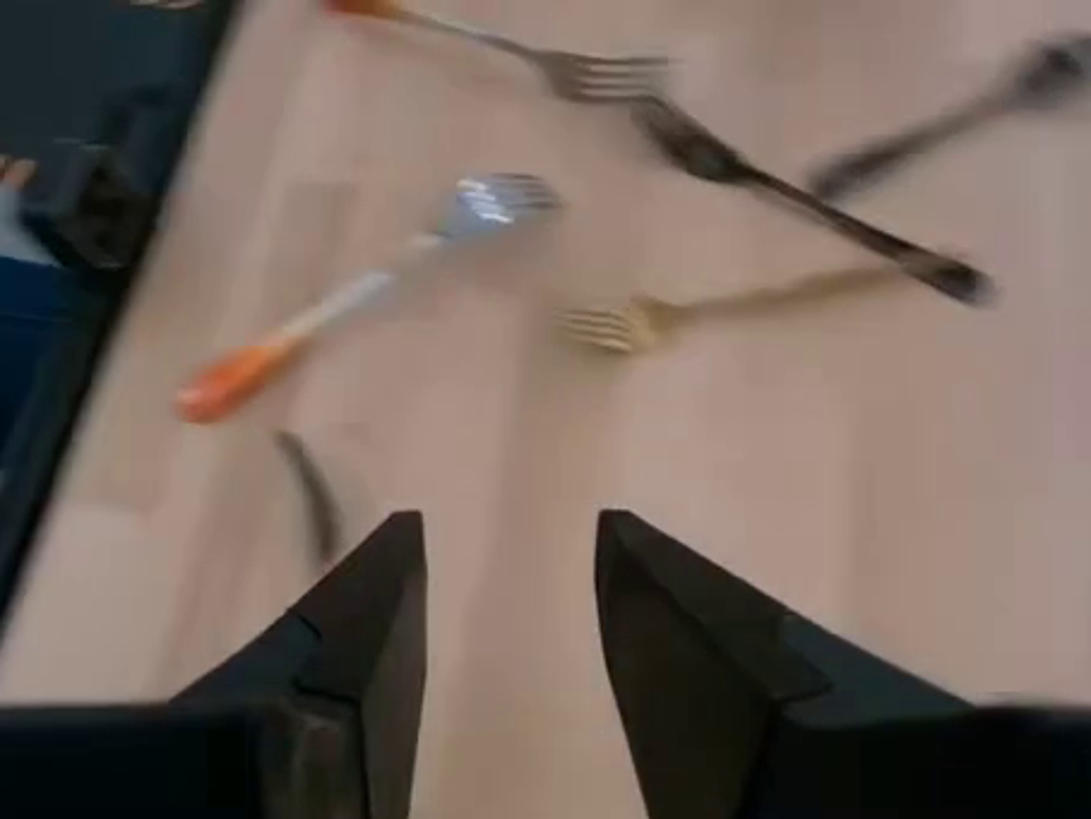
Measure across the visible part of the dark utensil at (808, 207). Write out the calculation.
Actual size ≈ 17.9 cm
Opposite edges: (636, 113), (979, 301)
Size in the image = √((979 − 636)² + (301 − 113)²) = 391 px
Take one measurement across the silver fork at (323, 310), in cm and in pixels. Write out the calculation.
Actual size ≈ 19.6 cm
Opposite edges: (176, 403), (534, 178)
Size in the image = √((534 − 176)² + (403 − 178)²) = 423 px
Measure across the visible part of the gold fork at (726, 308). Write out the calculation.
Actual size ≈ 15.1 cm
Opposite edges: (568, 335), (900, 280)
Size in the image = √((900 − 568)² + (335 − 280)²) = 337 px
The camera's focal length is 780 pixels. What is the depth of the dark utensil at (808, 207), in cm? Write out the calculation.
Distance = focal length × actual size ÷ size in the image = 780 × 17.9 ÷ 391 = 35.7 cm
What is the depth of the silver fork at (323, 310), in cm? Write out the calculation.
Distance = focal length × actual size ÷ size in the image = 780 × 19.6 ÷ 423 = 36.1 cm
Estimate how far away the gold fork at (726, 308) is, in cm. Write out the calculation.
Distance = focal length × actual size ÷ size in the image = 780 × 15.1 ÷ 337 = 34.9 cm
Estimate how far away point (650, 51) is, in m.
0.40
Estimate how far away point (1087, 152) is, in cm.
36.1
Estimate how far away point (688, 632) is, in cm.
7.4
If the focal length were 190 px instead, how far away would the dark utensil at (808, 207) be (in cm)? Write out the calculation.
Distance = focal length × actual size ÷ size in the image = 190 × 17.9 ÷ 391 = 8.7 cm
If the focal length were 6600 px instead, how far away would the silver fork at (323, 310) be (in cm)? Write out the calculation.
Distance = focal length × actual size ÷ size in the image = 6600 × 19.6 ÷ 423 = 305.8 cm
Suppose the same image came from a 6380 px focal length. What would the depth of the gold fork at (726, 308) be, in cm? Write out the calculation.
Distance = focal length × actual size ÷ size in the image = 6380 × 15.1 ÷ 337 = 285.9 cm
